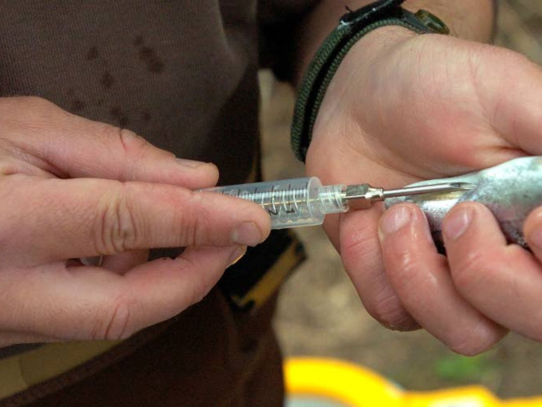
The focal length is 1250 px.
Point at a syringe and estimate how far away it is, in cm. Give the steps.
Pixel: (320, 198)
Edge pixels: (201, 190), (472, 188)
Apparent size = √((472 − 201)² + (190 − 188)²) = 271 px
True size ≈ 8.2 cm
Distance from the camera = focal length × true size / apparent size = 1250 × 8.2 / 271 = 37.8 cm
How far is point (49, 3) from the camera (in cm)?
36.4
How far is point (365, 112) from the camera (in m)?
0.407
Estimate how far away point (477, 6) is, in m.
0.452
